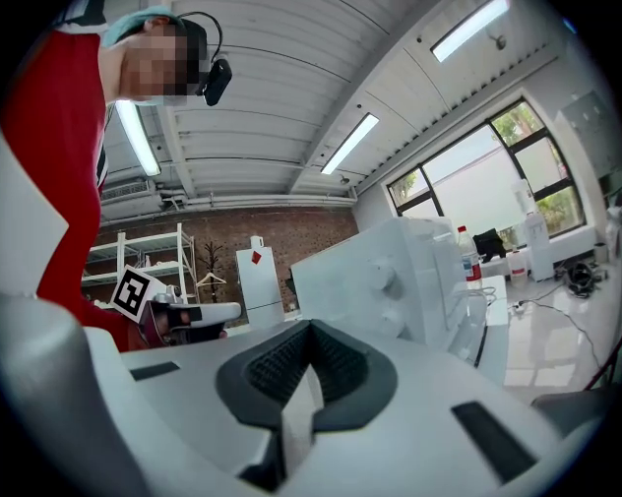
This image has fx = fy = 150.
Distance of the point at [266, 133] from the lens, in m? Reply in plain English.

1.65 meters from the camera.

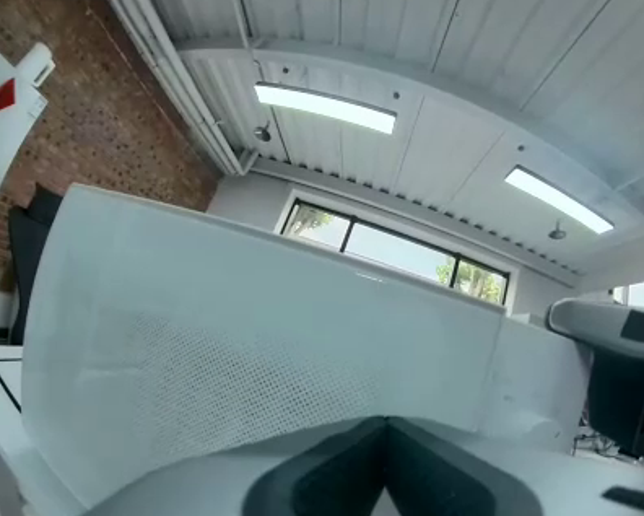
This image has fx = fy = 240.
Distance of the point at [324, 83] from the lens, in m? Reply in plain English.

2.03 meters from the camera.

